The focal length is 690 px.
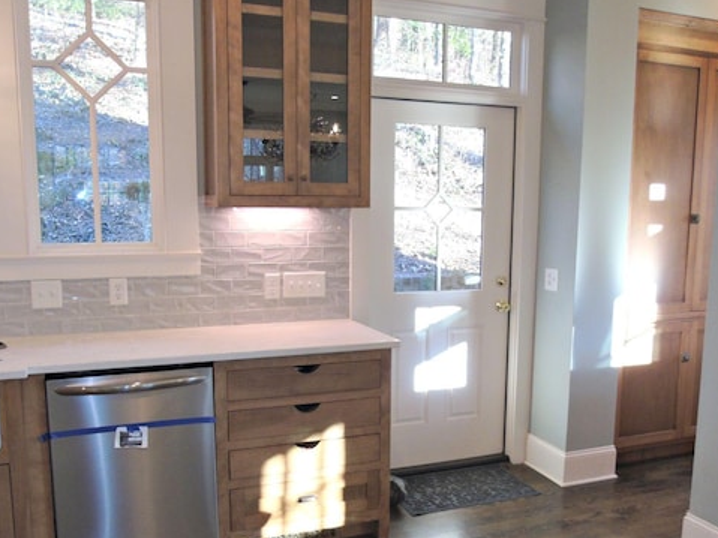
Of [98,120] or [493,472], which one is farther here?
[493,472]

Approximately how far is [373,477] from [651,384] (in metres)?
1.80

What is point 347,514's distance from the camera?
280 centimetres

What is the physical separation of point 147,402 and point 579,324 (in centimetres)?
208

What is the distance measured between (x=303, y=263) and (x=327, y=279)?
14 centimetres

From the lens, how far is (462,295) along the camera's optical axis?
3656 mm

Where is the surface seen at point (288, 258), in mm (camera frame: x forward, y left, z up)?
(3217, 324, 47)

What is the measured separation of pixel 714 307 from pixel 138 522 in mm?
2334

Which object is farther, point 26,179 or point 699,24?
point 699,24

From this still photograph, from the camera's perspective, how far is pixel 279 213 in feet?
10.4

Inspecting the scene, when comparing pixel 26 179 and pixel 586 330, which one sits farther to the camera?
pixel 586 330

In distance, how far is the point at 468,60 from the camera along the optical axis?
357cm

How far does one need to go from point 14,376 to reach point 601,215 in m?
2.66

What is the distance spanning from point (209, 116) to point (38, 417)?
1359 mm

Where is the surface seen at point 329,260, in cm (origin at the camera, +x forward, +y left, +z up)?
(329, 14, 4)

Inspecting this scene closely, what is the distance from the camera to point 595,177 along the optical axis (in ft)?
11.1

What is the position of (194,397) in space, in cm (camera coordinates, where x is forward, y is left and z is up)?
(256, 61, -48)

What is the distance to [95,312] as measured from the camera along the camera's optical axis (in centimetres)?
293

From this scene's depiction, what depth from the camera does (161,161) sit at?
300cm

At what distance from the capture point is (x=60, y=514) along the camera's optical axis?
2.45m

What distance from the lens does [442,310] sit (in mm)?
3620
